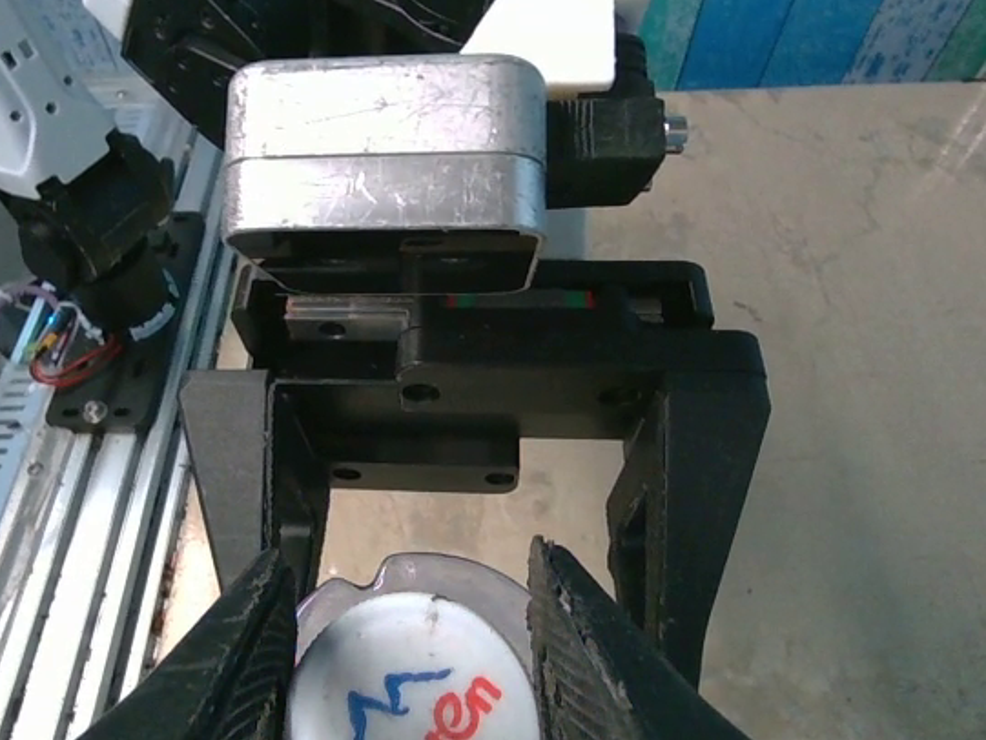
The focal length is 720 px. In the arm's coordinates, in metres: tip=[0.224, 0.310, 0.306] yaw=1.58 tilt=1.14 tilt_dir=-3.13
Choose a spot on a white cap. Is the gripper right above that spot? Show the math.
White cap: at (409, 693)
Spot straight below the gripper: (414, 585)
Offset right in the image ≈ -0.001 m
Offset up in the image ≈ -0.014 m
Image right, in the arm's axes = (cos(yaw), sin(yaw)) = (cos(1.58), sin(1.58)) = (-0.009, 1.000)
Image up, in the arm's axes = (-sin(yaw), cos(yaw)) = (-1.000, -0.009)
Move = offset right * image right + offset up * image up = -0.001 * (-0.009, 1.000) + (-0.014) * (-1.000, -0.009) = (0.014, -0.001) m
Target = tip + move = (0.224, 0.310) + (0.014, -0.001) = (0.238, 0.309) m
Distance to move = sqrt(0.014^2 + (-0.001)^2) = 0.014 m
Lined up (within 0.02 m)? 0.014 < 0.02, so yes
